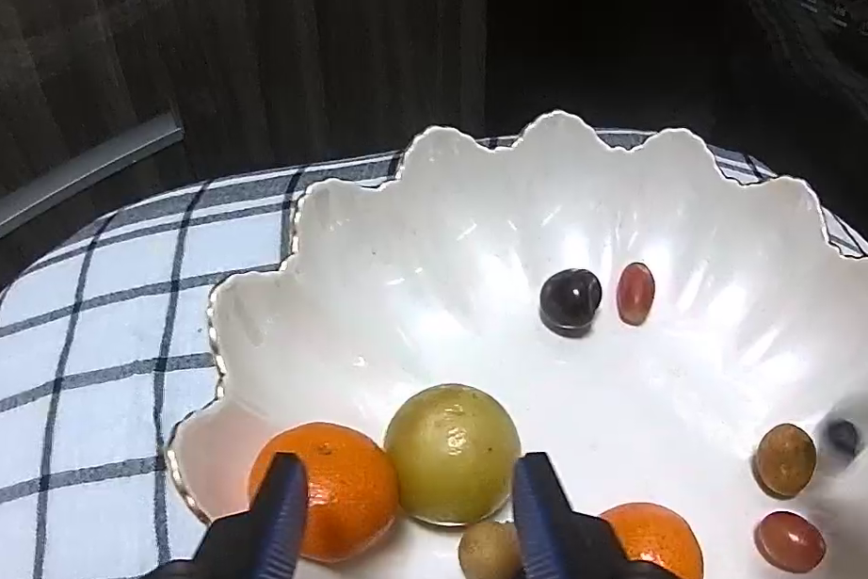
Q: From the white scalloped bowl @ (408,285), in which camera directions and by how much does the checked cloth @ (37,485) lie? Left/right, up/down, forward/back please. No need to be exact.
A: left 17 cm, then down 9 cm, then back 4 cm
Q: Is a gripper opening of 3 cm wide enough to fit around the green fruit @ (450,442)?
A: no
Q: Across the image, toward the green fruit @ (450,442), which way does the checked cloth @ (37,485) need to go? Left or right?
A: right
Q: If the robot picked up the checked cloth @ (37,485), would it need to carry it left or right to reach the small tan round fruit @ (491,544)?
A: right
Q: The white scalloped bowl @ (408,285) is the goal: which vertical direction on screen gets the green fruit @ (450,442) there?
A: up
Q: Should the small tan round fruit @ (491,544) go down or up in the frame in order to reach the green fruit @ (450,442)?
A: up
